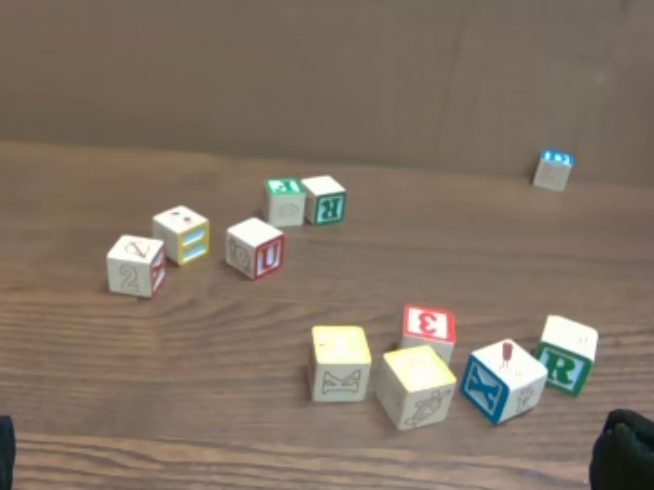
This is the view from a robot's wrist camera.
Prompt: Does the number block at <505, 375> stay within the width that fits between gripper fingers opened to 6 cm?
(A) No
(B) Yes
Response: B

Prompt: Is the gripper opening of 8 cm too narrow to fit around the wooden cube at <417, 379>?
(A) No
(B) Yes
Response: A

